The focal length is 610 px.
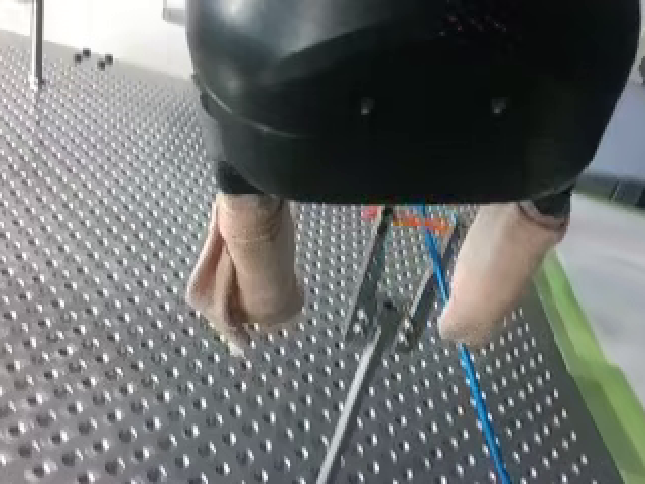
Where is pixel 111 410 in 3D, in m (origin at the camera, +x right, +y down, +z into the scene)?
(-0.110, 0.088, 0.323)

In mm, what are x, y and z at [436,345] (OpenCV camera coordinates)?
(84, 77, 447)

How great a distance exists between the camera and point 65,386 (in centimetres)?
33.1

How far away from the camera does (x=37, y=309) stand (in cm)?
38.0

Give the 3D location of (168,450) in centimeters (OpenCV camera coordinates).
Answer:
(-7.8, 10.5, 30.9)

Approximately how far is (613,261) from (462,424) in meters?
0.40

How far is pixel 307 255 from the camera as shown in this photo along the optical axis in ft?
1.69

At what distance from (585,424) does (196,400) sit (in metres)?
0.26

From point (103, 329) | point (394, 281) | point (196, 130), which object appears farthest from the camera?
point (196, 130)

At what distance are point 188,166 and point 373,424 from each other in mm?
349

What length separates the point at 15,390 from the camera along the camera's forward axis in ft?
1.05

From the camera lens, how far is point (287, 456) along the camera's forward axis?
32.4 centimetres

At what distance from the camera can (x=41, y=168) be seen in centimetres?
52.9

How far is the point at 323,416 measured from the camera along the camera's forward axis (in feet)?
1.18

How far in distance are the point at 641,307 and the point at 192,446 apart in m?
0.48

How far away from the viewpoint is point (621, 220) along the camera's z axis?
2.679 ft

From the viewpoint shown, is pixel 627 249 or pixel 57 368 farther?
pixel 627 249

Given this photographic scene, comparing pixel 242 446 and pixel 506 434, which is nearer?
pixel 242 446

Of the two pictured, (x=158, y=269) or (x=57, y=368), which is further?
(x=158, y=269)

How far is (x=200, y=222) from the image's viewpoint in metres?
0.52

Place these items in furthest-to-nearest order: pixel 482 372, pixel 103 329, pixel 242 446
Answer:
pixel 482 372
pixel 103 329
pixel 242 446

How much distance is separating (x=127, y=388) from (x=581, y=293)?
43.8 centimetres

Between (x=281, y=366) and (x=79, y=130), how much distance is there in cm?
36.7
